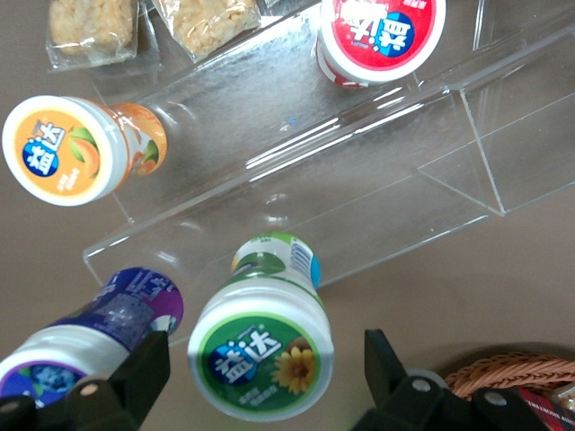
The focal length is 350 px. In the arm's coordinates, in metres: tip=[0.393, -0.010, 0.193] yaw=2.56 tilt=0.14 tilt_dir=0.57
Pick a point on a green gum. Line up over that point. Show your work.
Green gum: pixel (261, 355)
Where the gripper would land: (269, 334)
Gap right in the image ≈ 0.001 m
Gap up in the image ≈ 0.009 m (as if seen from straight overhead; perspective puts the point's pixel below the landing spot)
Image right, in the arm's axes = (cos(yaw), sin(yaw)) = (cos(2.56), sin(2.56)) = (-0.836, 0.549)
Image up, in the arm's axes = (-sin(yaw), cos(yaw)) = (-0.549, -0.836)
Move = gap right × image right + gap up × image up = 0.001 × (-0.836, 0.549) + 0.009 × (-0.549, -0.836) = (-0.006, -0.007) m
Target = tip + move = (0.393, -0.010) + (-0.006, -0.007) = (0.387, -0.017) m
Length of the move = √((-0.006)² + (-0.007)²) = 0.009 m
Lined up before the move (within 0.02 m)? 0.009 < 0.02, so yes
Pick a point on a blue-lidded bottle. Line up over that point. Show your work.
Blue-lidded bottle: pixel (91, 346)
Where the gripper would land: (269, 334)
Gap right in the image ≈ -0.068 m
Gap up in the image ≈ 0.008 m (as if seen from straight overhead; perspective puts the point's pixel below the landing spot)
Image right, in the arm's axes = (cos(yaw), sin(yaw)) = (cos(2.56), sin(2.56)) = (-0.836, 0.549)
Image up, in the arm's axes = (-sin(yaw), cos(yaw)) = (-0.549, -0.836)
Move = gap right × image right + gap up × image up = -0.068 × (-0.836, 0.549) + 0.008 × (-0.549, -0.836) = (0.052, -0.044) m
Target = tip + move = (0.393, -0.010) + (0.052, -0.044) = (0.445, -0.054) m
Length of the move = √(0.052² + (-0.044)²) = 0.068 m
Lined up before the move (within 0.02 m)? 0.068 ≥ 0.02, so no
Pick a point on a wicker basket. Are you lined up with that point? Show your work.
Wicker basket: pixel (512, 382)
Where the gripper would land: (269, 334)
Gap right in the image ≈ 0.207 m
Gap up in the image ≈ -0.149 m
Image right, in the arm's axes = (cos(yaw), sin(yaw)) = (cos(2.56), sin(2.56)) = (-0.836, 0.549)
Image up, in the arm's axes = (-sin(yaw), cos(yaw)) = (-0.549, -0.836)
Move = gap right × image right + gap up × image up = 0.207 × (-0.836, 0.549) + (-0.149) × (-0.549, -0.836) = (-0.091, 0.238) m
Target = tip + move = (0.393, -0.010) + (-0.091, 0.238) = (0.302, 0.228) m
Length of the move = √((-0.091)² + 0.238²) = 0.255 m
Lined up (within 0.02 m)? 0.255 ≥ 0.02, so no
